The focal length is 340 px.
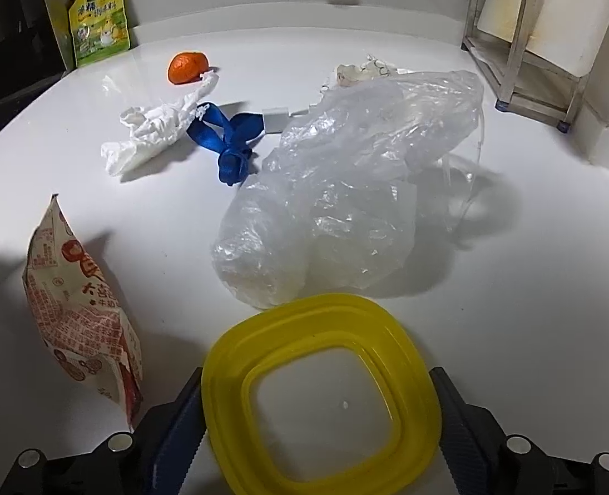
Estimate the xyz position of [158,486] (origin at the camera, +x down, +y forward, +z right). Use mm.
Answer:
(54, 61, -36)

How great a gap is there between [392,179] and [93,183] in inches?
7.96

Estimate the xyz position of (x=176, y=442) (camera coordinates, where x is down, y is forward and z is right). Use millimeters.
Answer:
(51, 76, -35)

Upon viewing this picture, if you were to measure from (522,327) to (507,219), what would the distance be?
6.9 centimetres

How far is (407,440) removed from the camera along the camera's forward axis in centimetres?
9.6

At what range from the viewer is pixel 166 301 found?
0.467ft

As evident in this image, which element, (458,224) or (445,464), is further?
(458,224)

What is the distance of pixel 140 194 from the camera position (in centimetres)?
19.3

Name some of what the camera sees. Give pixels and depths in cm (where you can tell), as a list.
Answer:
- crumpled clear plastic bag (345, 193)
- blue ribbon (228, 140): 20.5 cm
- yellow plastic lid (322, 410): 11.0 cm

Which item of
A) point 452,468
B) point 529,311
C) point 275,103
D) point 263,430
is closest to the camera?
point 452,468

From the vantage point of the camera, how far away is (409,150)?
120 mm

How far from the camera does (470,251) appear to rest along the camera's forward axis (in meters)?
0.154

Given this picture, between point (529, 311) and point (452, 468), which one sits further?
point (529, 311)

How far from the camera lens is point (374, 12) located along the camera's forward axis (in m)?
0.397

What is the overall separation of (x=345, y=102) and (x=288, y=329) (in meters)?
0.093

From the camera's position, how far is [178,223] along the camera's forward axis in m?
0.174

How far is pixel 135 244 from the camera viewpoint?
6.52 inches

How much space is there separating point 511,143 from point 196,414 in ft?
0.880
